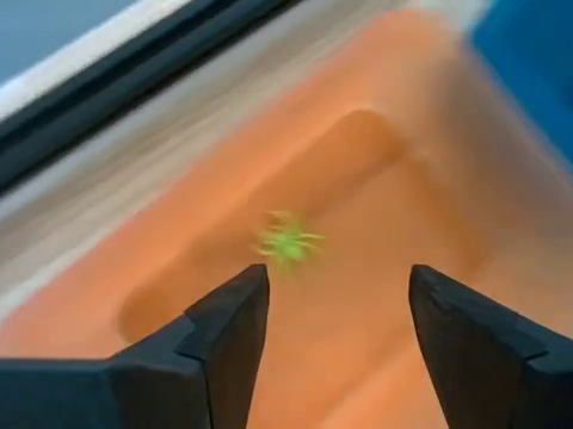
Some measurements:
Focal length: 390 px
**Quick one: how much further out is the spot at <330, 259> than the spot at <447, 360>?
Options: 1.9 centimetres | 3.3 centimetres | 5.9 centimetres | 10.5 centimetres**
10.5 centimetres

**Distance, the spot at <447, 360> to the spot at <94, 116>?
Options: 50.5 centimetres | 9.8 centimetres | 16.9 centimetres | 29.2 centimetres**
16.9 centimetres

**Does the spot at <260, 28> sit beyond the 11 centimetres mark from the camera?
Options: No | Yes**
Yes

